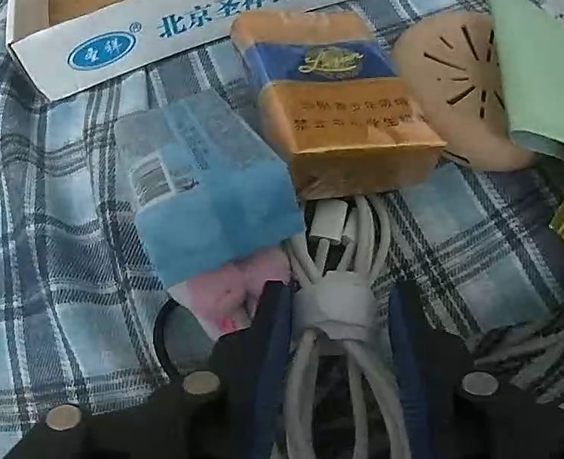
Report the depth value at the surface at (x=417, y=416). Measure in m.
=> 0.08 metres
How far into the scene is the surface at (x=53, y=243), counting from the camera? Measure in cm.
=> 16 centimetres
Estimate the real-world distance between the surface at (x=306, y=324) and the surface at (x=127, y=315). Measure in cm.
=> 7 centimetres
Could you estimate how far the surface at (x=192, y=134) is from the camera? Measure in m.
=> 0.13 metres
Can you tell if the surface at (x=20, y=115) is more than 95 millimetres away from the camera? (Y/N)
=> Y
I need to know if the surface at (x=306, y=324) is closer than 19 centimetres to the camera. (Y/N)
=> Y
